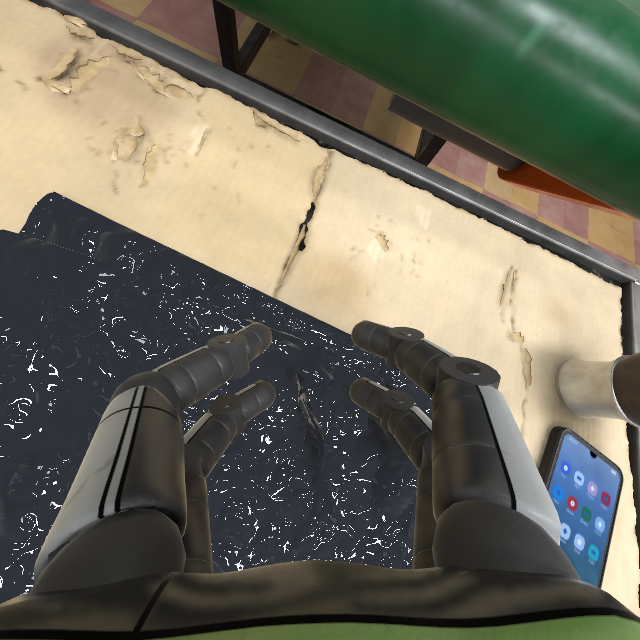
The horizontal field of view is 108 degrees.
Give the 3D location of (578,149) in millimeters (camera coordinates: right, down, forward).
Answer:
(213, -140, 191)

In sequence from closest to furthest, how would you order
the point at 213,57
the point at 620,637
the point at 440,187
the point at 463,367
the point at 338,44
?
the point at 620,637, the point at 463,367, the point at 338,44, the point at 440,187, the point at 213,57

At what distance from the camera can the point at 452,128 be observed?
1.739 feet

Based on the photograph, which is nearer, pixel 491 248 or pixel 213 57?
pixel 491 248

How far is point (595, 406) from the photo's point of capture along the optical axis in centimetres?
20.9

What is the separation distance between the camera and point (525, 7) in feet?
0.479

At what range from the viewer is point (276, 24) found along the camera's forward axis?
183 millimetres

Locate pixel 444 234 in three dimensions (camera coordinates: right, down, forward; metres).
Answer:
(0.131, -0.090, 0.243)

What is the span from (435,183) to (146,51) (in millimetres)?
304

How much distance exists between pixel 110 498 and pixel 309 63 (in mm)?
1928

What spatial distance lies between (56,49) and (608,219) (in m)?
2.616

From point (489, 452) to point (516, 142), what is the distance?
0.277m

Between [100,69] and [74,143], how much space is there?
0.260ft

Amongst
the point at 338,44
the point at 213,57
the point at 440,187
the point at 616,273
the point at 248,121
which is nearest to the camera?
the point at 338,44

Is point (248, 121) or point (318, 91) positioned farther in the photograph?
point (318, 91)

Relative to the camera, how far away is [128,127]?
0.194 metres

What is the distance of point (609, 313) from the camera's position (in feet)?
0.888

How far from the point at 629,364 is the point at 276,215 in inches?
12.57

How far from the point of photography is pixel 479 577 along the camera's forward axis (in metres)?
0.029

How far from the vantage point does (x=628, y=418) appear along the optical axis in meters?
0.190

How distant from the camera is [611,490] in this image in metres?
0.212

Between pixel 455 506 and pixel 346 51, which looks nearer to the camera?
pixel 455 506

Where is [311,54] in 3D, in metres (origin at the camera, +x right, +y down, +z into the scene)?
(-0.048, -1.503, 1.310)
